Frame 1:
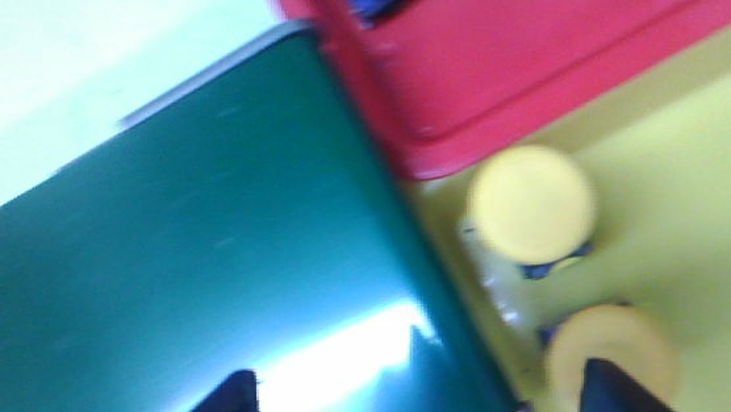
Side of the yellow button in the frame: right.
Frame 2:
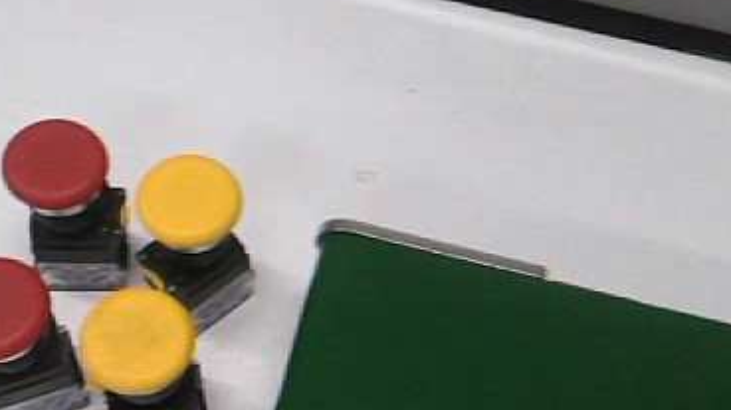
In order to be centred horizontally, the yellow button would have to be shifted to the right.
